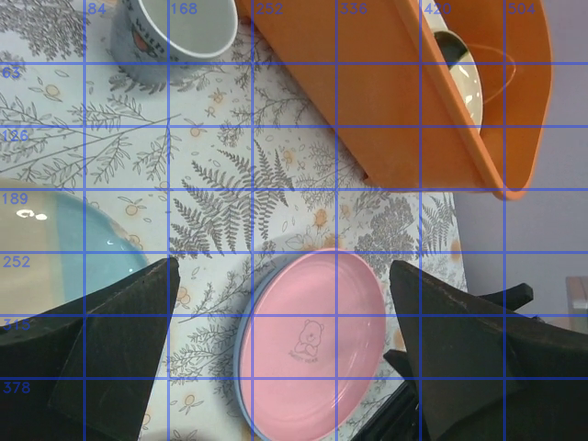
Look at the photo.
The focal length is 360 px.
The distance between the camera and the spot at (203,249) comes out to 318 millimeters.
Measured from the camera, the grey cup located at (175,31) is 244 millimeters away.
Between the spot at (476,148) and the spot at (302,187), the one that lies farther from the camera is the spot at (302,187).
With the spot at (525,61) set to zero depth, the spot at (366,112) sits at -121 millimeters.
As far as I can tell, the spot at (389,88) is 307 millimeters from the camera.
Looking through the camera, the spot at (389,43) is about 270 millimeters away.
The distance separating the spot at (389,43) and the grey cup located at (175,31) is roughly 156 millimeters.
